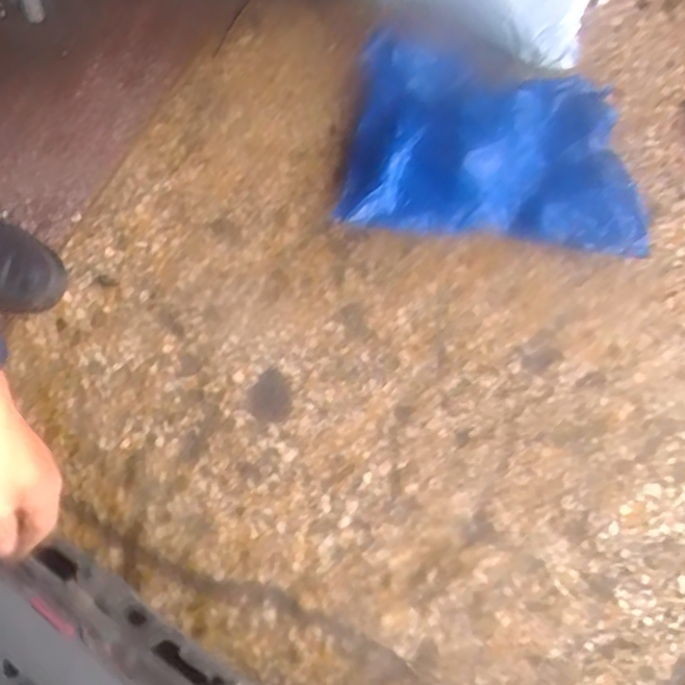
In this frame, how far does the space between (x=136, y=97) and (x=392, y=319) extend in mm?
461

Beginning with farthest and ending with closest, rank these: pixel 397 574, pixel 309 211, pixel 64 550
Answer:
1. pixel 309 211
2. pixel 397 574
3. pixel 64 550

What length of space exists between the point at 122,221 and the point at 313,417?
0.359 metres

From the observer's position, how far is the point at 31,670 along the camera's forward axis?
45.7 cm

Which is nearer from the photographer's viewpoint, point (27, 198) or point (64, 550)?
point (64, 550)

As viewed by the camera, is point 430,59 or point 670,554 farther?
point 430,59

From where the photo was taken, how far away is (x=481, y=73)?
944 millimetres

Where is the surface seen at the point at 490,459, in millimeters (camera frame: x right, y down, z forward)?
(177, 140, 865)

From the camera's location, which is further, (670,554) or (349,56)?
(349,56)

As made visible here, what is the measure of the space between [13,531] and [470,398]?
1.755 ft

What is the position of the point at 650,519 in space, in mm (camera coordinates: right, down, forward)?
(361, 208, 849)

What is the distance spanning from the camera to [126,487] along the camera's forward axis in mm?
868

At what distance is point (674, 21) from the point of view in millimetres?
1047

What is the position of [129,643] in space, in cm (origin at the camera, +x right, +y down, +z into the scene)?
(-16.5, 23.4, 56.2)

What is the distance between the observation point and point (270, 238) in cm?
92.8

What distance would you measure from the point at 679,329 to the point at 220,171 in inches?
24.60

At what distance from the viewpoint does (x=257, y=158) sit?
94.3cm

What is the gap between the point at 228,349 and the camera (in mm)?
897

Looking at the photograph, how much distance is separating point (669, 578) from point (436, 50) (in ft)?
2.362

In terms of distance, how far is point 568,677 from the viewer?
81.0cm

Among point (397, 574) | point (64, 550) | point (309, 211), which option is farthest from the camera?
point (309, 211)

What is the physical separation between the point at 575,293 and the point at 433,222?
0.666 ft

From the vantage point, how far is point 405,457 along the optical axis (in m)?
0.867
